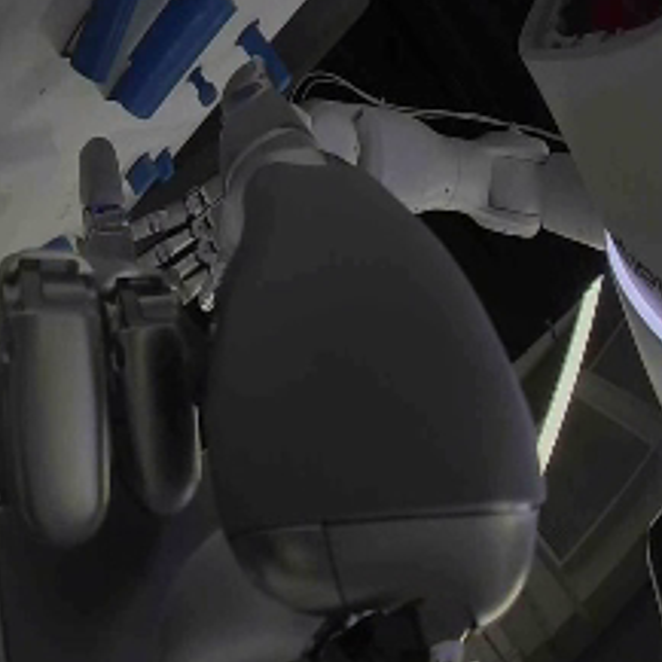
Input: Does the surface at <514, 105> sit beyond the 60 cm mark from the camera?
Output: yes
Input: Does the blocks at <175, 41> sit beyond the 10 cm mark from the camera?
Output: yes
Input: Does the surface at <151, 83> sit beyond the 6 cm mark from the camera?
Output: yes
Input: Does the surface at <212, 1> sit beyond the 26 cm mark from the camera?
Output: no
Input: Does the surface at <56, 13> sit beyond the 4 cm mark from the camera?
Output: yes
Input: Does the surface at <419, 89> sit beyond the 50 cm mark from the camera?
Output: yes
